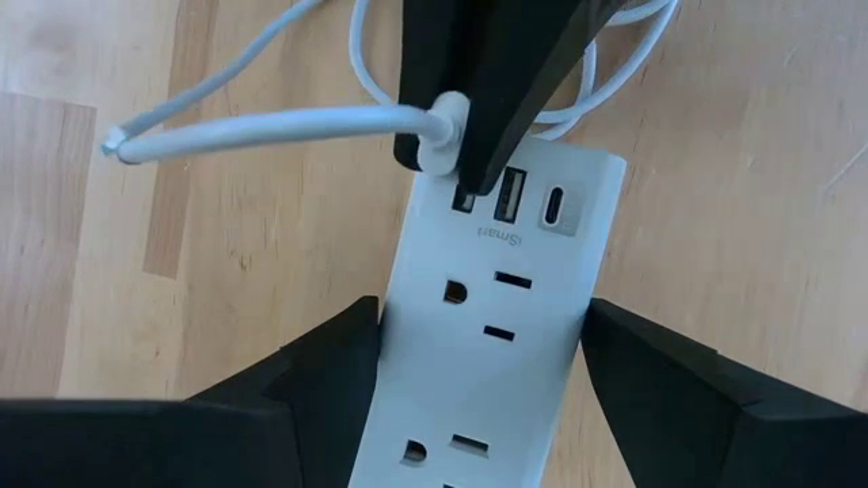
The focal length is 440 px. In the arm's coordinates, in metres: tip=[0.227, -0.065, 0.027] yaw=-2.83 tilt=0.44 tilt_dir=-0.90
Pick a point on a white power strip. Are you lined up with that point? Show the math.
White power strip: pixel (492, 277)
Where the gripper would land: (478, 325)
Error right in the picture ≈ 0.004 m
Error up in the picture ≈ 0.012 m
Picture right, in the arm's axes = (cos(yaw), sin(yaw)) = (cos(-2.83), sin(-2.83)) = (-0.952, -0.307)
Picture up, in the arm's axes = (-sin(yaw), cos(yaw)) = (0.307, -0.952)
Move = error right · picture right + error up · picture up = 0.004 · (-0.952, -0.307) + 0.012 · (0.307, -0.952) = (0.000, -0.013) m
Target = tip + move = (0.227, -0.065) + (0.000, -0.013) = (0.227, -0.078) m
Length of the move = √(0.000² + (-0.013)²) = 0.013 m
Lined up (within 0.02 m)? 0.013 < 0.02, so yes
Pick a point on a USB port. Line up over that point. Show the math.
USB port: pixel (513, 175)
Where the gripper would land: (478, 325)
Error right in the picture ≈ 0.009 m
Error up in the picture ≈ 0.034 m
Picture right, in the arm's axes = (cos(yaw), sin(yaw)) = (cos(-2.83), sin(-2.83)) = (-0.952, -0.307)
Picture up, in the arm's axes = (-sin(yaw), cos(yaw)) = (0.307, -0.952)
Move = error right · picture right + error up · picture up = 0.009 · (-0.952, -0.307) + 0.034 · (0.307, -0.952) = (0.002, -0.035) m
Target = tip + move = (0.227, -0.065) + (0.002, -0.035) = (0.229, -0.100) m
Length of the move = √(0.002² + (-0.035)²) = 0.035 m
Already lined up (within 0.02 m)? 0.035 ≥ 0.02, so no
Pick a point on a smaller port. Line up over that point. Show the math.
Smaller port: pixel (556, 198)
Where the gripper would land: (478, 325)
Error right in the picture ≈ 0.018 m
Error up in the picture ≈ 0.029 m
Picture right, in the arm's axes = (cos(yaw), sin(yaw)) = (cos(-2.83), sin(-2.83)) = (-0.952, -0.307)
Picture up, in the arm's axes = (-sin(yaw), cos(yaw)) = (0.307, -0.952)
Move = error right · picture right + error up · picture up = 0.018 · (-0.952, -0.307) + 0.029 · (0.307, -0.952) = (-0.008, -0.033) m
Target = tip + move = (0.227, -0.065) + (-0.008, -0.033) = (0.219, -0.098) m
Length of the move = √((-0.008)² + (-0.033)²) = 0.034 m
Already lined up (within 0.02 m)? 0.034 ≥ 0.02, so no
